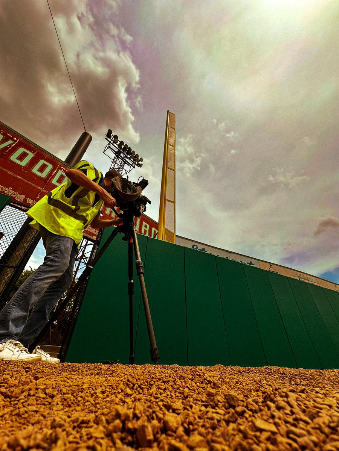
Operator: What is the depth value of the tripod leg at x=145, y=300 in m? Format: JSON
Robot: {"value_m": 1.77}
